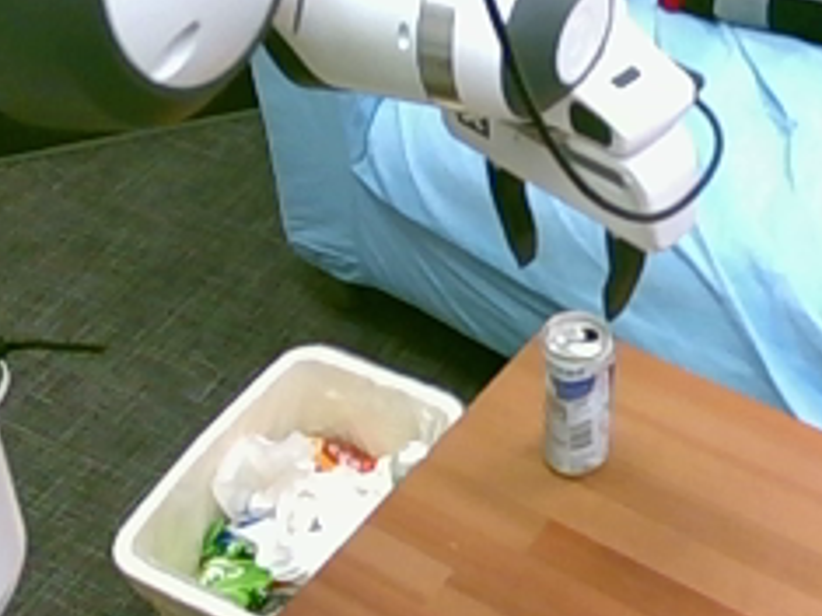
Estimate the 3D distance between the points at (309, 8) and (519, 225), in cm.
29.9
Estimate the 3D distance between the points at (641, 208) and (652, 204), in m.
0.016
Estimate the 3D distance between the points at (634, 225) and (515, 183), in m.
0.125
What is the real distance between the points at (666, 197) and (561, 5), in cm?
16.9
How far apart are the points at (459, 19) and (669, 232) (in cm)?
21.6
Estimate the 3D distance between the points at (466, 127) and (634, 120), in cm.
18.0
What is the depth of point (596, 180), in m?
0.860
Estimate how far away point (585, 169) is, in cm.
86.2
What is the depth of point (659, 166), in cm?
81.4
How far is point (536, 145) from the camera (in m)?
0.888
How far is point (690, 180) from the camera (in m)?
0.836
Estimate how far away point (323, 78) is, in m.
0.749
